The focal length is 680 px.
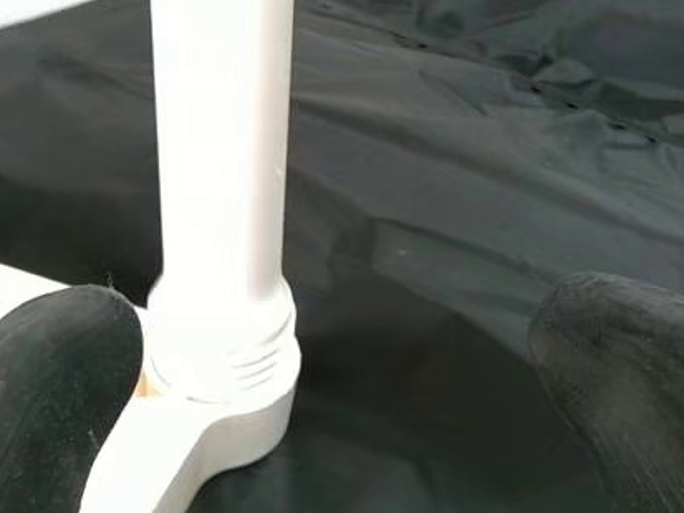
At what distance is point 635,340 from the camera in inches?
3.20

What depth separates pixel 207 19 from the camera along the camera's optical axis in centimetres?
16.5

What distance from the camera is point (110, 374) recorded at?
0.280ft

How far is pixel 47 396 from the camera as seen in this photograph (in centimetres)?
6.9

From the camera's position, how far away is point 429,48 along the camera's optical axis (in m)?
0.691

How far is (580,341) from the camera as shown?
9.3 centimetres

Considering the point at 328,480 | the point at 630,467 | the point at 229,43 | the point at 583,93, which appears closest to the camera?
the point at 630,467

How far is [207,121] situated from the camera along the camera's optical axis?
0.592ft

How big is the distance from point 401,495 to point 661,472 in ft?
0.600

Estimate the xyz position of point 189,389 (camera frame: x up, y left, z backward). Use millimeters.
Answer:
(-46, 52, -226)

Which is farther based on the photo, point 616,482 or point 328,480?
point 328,480

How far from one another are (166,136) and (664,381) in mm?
149

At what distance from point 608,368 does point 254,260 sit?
0.454 ft

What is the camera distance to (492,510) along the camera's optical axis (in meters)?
0.245

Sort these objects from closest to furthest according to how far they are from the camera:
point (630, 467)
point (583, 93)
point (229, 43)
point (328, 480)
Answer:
point (630, 467), point (229, 43), point (328, 480), point (583, 93)

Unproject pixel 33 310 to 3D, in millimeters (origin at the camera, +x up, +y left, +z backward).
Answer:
(-7, 38, -80)

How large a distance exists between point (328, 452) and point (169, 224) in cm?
11.2

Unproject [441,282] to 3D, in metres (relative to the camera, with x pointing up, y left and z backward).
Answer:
(-0.013, -0.050, -0.344)

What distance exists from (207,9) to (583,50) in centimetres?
58.4

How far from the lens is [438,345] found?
1.005 feet

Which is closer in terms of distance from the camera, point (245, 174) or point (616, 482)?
point (616, 482)

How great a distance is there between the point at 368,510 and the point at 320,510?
17mm
